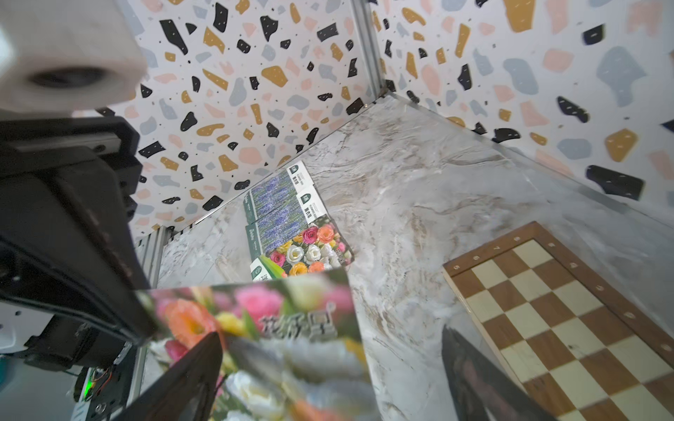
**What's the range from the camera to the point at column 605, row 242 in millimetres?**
270

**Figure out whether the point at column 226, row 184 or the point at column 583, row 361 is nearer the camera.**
point at column 583, row 361

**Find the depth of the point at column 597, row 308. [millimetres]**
217

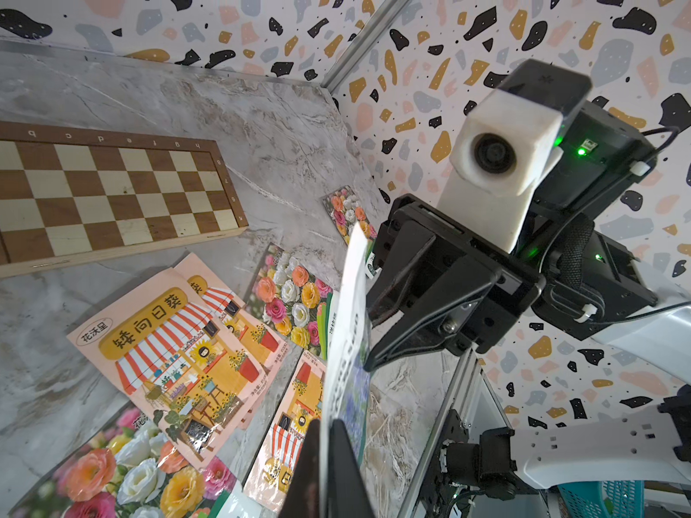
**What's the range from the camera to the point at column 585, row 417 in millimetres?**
711

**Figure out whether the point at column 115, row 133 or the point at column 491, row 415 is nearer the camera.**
point at column 115, row 133

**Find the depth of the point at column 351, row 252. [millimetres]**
88

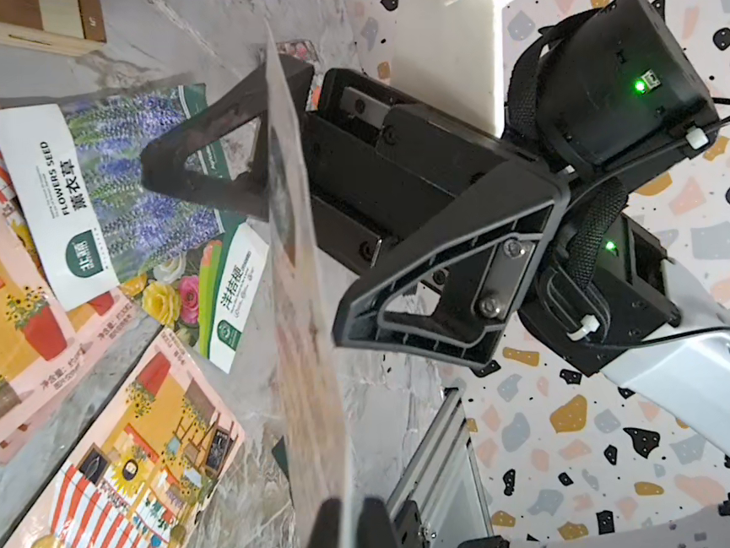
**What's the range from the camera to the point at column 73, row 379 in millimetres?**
339

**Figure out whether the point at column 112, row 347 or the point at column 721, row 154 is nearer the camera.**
point at column 112, row 347

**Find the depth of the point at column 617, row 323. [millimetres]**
291

